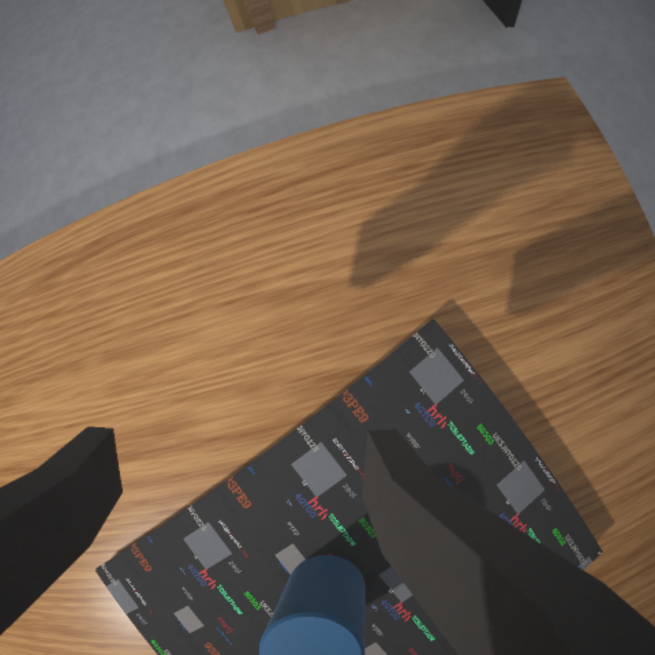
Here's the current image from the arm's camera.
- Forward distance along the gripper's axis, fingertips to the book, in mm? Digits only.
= 57
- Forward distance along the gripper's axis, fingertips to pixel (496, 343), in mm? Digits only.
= 81
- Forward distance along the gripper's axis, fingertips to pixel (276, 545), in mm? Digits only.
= 55
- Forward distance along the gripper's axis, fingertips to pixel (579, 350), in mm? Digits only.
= 70
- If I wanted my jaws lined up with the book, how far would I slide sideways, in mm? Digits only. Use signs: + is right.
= 30
